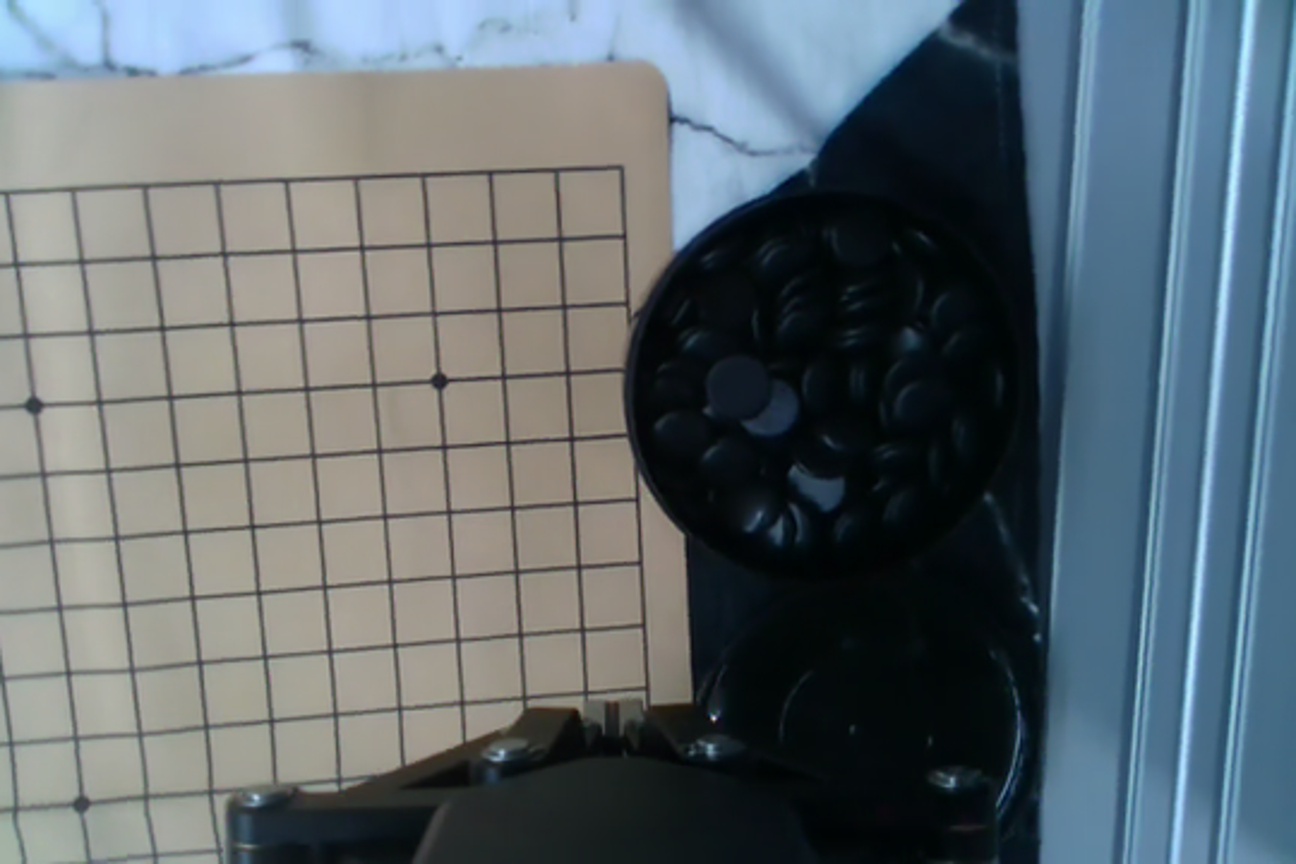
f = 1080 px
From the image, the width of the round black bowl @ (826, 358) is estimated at 12.5 cm.
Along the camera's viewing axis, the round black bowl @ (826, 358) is 35.1 cm out.
